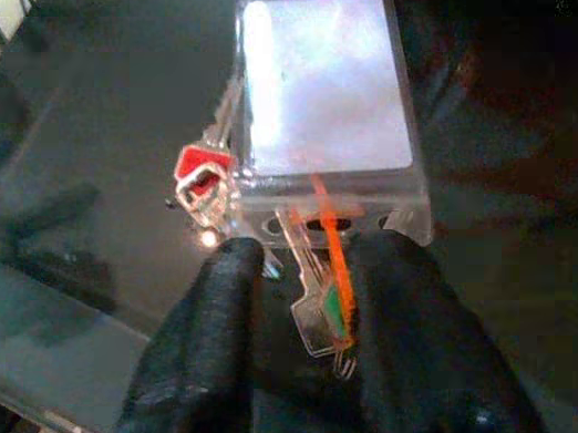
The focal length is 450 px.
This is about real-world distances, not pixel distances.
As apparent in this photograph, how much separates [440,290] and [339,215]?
48 millimetres

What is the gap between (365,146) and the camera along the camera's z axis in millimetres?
122

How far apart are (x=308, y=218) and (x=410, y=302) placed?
2.07 inches

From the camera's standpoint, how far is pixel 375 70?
0.426 feet

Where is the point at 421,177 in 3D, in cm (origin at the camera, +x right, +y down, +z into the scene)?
(3.5, -1.0, 12.0)

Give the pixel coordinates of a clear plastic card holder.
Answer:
(321, 95)

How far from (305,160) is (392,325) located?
6.1 cm

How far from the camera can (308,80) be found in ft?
0.425

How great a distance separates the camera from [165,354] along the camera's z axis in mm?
65

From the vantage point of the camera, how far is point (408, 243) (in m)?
0.090

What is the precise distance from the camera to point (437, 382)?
0.062 m

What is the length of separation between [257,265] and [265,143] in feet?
0.151

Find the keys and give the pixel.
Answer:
[310,279]

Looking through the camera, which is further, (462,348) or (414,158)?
(414,158)

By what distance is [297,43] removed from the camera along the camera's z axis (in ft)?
0.439

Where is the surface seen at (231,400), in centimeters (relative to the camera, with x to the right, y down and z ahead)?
(-0.8, 2.5, 6.1)

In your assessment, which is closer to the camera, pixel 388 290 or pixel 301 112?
pixel 388 290

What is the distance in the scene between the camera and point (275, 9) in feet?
0.455

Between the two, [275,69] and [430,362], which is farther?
[275,69]
